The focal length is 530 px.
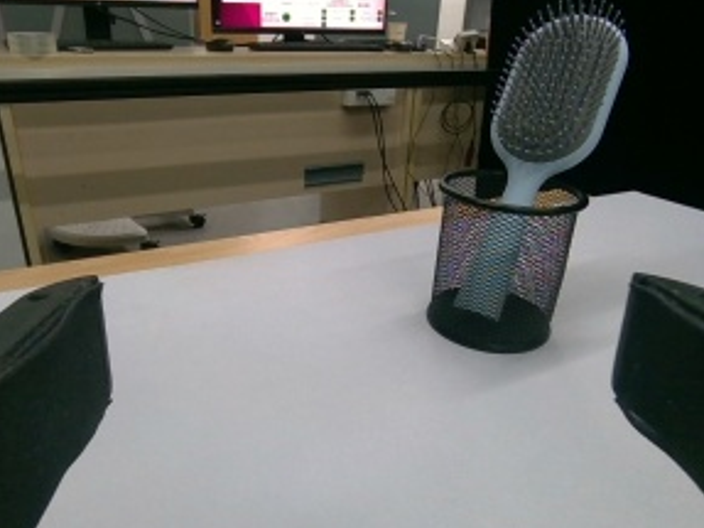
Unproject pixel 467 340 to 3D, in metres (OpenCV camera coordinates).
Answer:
(0.073, 0.049, 0.351)

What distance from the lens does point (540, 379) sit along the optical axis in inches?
12.80

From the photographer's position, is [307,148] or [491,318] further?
[307,148]

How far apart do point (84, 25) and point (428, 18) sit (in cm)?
205.3

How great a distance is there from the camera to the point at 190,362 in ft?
1.036

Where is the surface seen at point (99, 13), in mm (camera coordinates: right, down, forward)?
(-782, -775, 1571)

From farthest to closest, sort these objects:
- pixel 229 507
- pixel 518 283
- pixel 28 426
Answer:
pixel 518 283, pixel 229 507, pixel 28 426

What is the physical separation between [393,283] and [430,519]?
22.7cm

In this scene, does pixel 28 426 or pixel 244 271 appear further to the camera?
pixel 244 271

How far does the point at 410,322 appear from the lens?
0.377 meters

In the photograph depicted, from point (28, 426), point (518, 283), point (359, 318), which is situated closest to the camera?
point (28, 426)

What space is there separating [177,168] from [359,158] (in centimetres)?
56.6

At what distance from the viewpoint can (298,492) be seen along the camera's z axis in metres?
0.233

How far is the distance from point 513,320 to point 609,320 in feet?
0.334

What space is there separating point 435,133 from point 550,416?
1.574 m

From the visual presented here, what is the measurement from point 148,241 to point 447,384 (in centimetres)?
179.1

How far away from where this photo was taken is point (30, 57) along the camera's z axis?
1.123 meters

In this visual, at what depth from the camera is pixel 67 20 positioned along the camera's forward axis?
5.598ft

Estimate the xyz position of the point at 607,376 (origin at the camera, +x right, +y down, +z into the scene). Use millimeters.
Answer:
(151, 67, 331)

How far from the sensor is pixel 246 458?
249 mm

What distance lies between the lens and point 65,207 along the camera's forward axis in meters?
1.322

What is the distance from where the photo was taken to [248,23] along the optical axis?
167.9 cm
